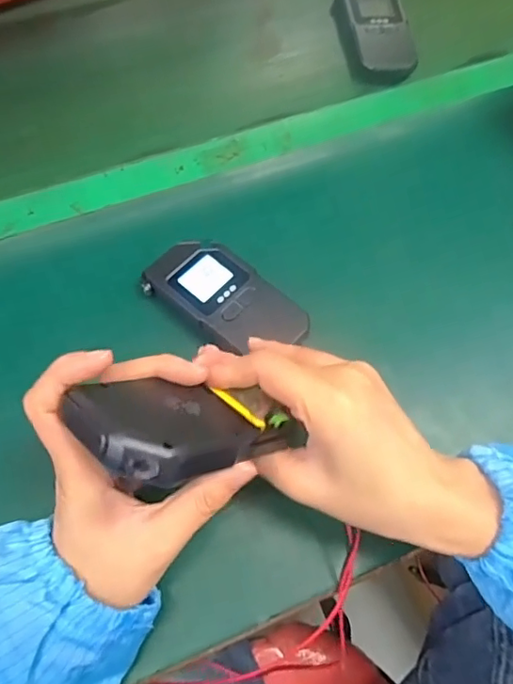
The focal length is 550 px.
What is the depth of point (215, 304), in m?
0.38
